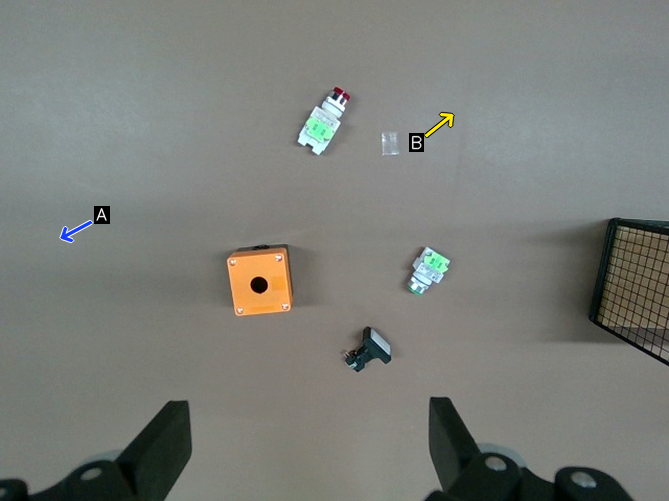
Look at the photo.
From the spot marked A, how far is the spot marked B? 552 millimeters
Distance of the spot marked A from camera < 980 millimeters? yes
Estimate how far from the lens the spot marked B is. 534 millimeters
